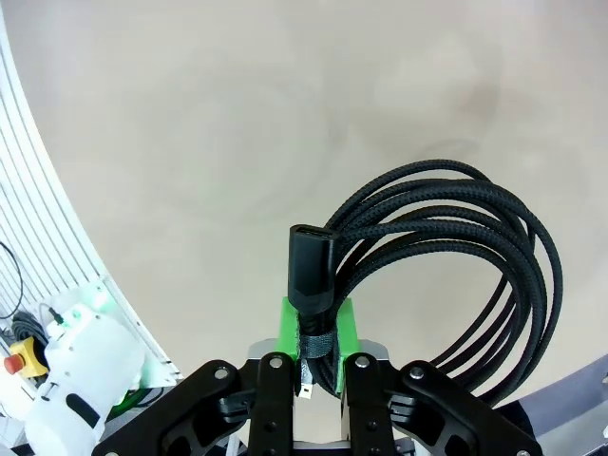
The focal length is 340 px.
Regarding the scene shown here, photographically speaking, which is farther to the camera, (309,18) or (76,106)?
(76,106)

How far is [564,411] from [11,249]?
3177mm

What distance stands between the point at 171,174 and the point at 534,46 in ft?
0.983

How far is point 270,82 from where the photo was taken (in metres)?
0.218

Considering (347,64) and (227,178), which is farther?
(227,178)

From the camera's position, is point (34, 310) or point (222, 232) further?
point (34, 310)

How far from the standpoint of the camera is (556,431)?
188.0cm

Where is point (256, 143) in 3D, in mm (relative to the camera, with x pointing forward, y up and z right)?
(238, 65, -35)

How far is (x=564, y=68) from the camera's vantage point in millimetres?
195

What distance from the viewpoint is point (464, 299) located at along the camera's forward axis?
294 mm

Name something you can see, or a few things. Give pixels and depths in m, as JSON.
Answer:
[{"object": "black plug", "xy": [311, 266], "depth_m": 0.124}]

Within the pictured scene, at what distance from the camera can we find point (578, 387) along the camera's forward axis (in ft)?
5.597

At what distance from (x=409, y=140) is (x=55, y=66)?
0.959ft

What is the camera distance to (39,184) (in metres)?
0.409

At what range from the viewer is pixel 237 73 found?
0.705 ft

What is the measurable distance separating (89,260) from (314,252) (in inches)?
18.95

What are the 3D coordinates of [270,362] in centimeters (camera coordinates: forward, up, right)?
(10.3, -4.0, -1.1)

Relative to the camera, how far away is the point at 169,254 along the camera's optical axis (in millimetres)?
281
